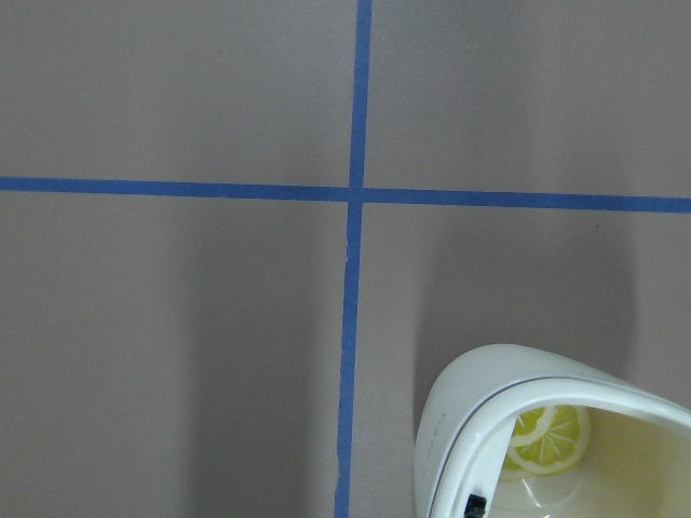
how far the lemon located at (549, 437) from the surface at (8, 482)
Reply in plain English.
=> Going straight from the lemon located at (549, 437) to the surface at (8, 482) covers 388 mm.
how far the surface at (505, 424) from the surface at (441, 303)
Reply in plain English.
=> Going straight from the surface at (505, 424) to the surface at (441, 303) covers 142 mm.
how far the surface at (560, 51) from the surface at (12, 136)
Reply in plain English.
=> Going straight from the surface at (560, 51) to the surface at (12, 136) covers 395 mm.
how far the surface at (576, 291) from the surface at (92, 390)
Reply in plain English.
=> Going straight from the surface at (576, 291) to the surface at (92, 390) covers 349 mm.
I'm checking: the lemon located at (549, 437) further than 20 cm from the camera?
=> Yep
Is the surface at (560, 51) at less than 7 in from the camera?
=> Nope
